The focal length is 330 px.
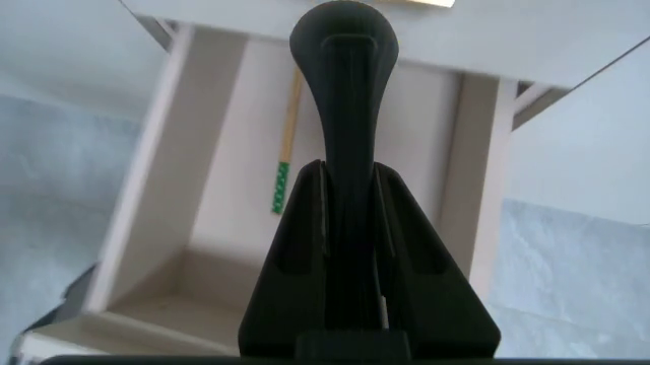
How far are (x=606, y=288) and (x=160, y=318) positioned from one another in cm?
92.2

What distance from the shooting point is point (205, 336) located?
329 millimetres

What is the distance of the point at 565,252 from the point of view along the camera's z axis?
0.769 meters

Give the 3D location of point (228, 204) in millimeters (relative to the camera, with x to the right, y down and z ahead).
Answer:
(-135, 33, 467)

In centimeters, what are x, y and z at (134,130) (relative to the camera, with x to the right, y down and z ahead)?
(-53.7, -14.3, 93.7)

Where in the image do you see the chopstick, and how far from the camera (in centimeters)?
[286, 137], 47.2 centimeters

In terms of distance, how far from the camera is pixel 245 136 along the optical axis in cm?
47.7

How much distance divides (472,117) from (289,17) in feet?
0.794

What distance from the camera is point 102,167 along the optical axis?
3.079ft

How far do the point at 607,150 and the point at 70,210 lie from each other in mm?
1192

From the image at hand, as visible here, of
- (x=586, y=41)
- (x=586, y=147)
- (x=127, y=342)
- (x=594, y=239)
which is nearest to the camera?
(x=586, y=41)

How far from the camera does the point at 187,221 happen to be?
17.50 inches

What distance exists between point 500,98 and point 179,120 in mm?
338

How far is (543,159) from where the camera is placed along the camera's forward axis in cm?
46.4

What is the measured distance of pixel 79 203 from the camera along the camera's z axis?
93.3 centimetres

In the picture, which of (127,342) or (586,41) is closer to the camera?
(586,41)

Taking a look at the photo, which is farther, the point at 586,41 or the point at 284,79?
the point at 284,79

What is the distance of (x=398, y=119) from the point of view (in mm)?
465

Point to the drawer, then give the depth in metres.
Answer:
(152, 173), 0.349 metres
